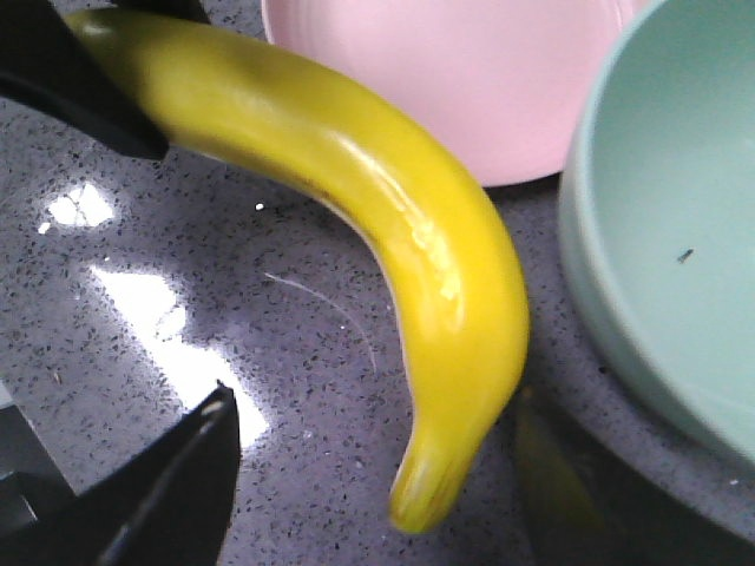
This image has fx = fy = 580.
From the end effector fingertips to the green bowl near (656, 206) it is 8.1 in.
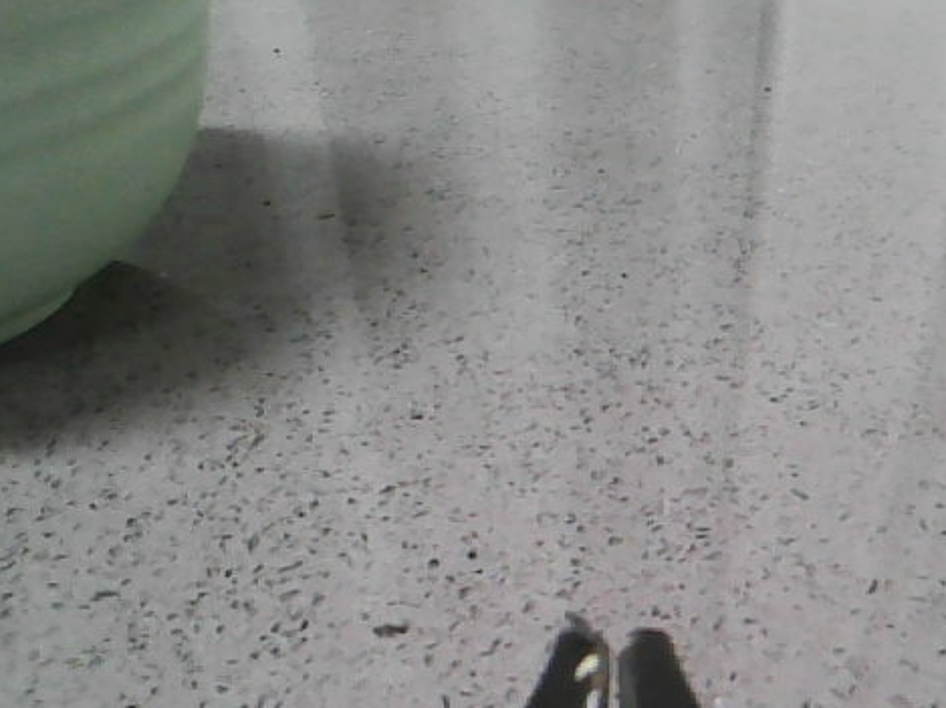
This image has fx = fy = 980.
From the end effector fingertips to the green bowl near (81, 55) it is 6.8 in.
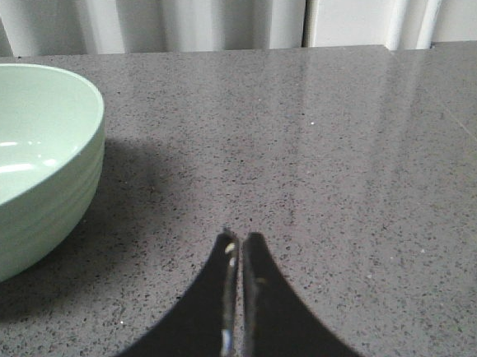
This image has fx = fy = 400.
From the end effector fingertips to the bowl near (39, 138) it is 11.8 in.
